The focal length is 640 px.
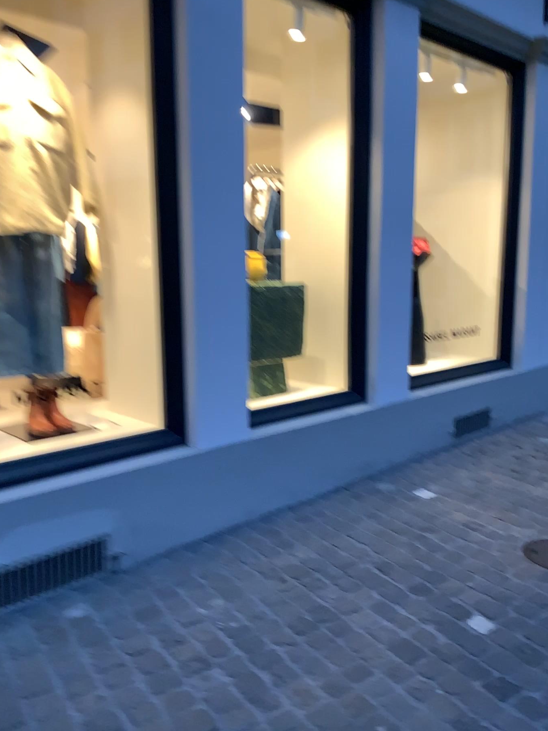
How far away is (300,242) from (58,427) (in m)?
1.93

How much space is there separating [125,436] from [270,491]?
75cm

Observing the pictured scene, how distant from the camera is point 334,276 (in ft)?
12.5

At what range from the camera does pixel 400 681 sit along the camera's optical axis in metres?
1.93

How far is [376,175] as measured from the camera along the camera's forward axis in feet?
11.5

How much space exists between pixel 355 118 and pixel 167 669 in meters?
2.91

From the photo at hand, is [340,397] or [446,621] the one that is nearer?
[446,621]

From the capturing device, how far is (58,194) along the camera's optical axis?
110 inches

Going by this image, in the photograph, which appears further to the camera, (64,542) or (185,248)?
(185,248)

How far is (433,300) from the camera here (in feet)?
14.4

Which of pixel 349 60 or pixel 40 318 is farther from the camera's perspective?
pixel 349 60

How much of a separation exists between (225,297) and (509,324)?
9.21ft

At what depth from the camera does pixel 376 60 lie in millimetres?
3414

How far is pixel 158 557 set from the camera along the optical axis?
270cm

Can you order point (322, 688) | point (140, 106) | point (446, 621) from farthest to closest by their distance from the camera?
1. point (140, 106)
2. point (446, 621)
3. point (322, 688)

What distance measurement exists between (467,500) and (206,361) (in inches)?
61.1

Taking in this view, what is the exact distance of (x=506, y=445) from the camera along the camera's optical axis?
419 cm

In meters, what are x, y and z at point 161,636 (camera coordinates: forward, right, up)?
(2.16, -0.38, -0.91)

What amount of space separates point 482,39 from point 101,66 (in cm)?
244

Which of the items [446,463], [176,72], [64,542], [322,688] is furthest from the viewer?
[446,463]

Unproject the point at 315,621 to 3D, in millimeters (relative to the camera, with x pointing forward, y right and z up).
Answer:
(2251, 147, -893)

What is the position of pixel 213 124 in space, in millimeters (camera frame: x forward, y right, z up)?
(2692, -256, 1010)

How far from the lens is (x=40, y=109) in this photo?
2.75 meters
